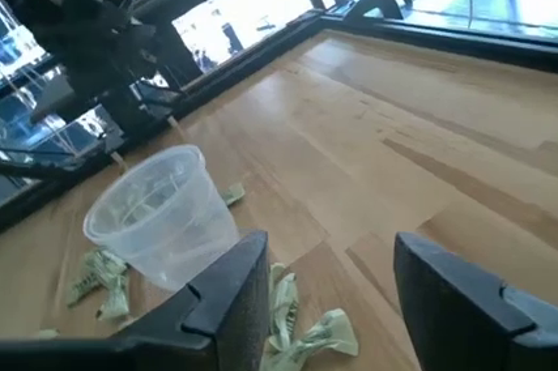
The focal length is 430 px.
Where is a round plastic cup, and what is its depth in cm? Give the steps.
Location: (157, 218)
Edges: (121, 257), (212, 182)
Apparent size = sqrt((212 - 121)**2 + (257 - 182)**2) = 118 px
Real size ~ 8.1 cm
Depth = focal length * real size / apparent size = 430 * 8.1 / 118 = 29.5 cm
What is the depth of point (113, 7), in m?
0.523
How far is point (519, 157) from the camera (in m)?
0.296
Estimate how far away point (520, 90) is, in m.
0.354
